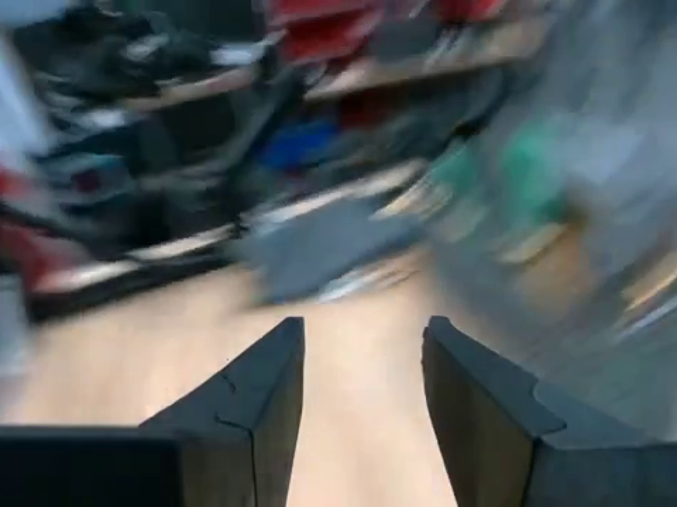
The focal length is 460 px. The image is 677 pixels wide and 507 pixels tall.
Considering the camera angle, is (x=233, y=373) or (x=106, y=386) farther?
(x=106, y=386)

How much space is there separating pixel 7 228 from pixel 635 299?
790mm

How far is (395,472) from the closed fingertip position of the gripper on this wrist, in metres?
0.317

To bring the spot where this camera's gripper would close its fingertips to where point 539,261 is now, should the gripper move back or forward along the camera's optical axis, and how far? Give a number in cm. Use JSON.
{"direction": "forward", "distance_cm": 29.5}

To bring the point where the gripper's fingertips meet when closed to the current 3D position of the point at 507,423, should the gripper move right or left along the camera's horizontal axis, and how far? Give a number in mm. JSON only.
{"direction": "right", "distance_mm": 18}

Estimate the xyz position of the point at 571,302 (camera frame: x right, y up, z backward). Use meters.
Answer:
(0.189, -0.039, -0.373)

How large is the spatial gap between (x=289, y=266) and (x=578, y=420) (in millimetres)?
625

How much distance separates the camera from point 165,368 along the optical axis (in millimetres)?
542

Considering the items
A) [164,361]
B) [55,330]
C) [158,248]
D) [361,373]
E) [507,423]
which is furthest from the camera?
[158,248]

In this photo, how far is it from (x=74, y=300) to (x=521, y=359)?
66.6cm

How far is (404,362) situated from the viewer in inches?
19.37

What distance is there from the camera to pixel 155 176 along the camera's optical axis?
73.4 cm

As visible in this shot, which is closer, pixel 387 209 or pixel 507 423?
pixel 507 423

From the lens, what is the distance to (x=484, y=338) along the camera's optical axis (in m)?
0.426

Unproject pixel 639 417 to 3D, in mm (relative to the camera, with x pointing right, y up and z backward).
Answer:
(197, -108, -302)

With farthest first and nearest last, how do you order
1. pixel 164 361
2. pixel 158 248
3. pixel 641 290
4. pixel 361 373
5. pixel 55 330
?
pixel 158 248 > pixel 55 330 > pixel 164 361 > pixel 361 373 > pixel 641 290

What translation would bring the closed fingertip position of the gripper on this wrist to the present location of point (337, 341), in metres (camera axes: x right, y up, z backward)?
(-0.008, -0.086, -0.430)

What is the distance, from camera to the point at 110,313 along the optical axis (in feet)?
2.232

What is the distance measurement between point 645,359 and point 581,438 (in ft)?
0.965

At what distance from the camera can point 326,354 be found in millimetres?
522

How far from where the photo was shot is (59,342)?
0.627 metres

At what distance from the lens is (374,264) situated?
0.641 meters

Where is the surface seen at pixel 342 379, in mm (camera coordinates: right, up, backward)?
(3, -135, -484)

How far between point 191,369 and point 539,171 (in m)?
0.433

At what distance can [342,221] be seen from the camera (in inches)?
29.30

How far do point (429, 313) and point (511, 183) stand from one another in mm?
192

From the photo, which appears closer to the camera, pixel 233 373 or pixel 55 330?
pixel 233 373
